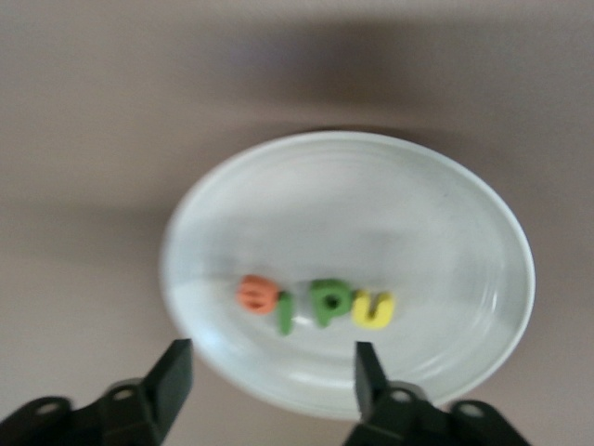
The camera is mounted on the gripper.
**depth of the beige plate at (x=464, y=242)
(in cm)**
18.8

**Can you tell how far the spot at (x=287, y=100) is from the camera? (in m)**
0.173

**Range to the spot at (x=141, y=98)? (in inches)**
7.2

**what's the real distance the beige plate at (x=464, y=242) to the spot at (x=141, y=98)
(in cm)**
18.4

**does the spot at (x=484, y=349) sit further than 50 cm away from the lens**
No.

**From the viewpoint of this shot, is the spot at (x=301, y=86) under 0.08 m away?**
No.

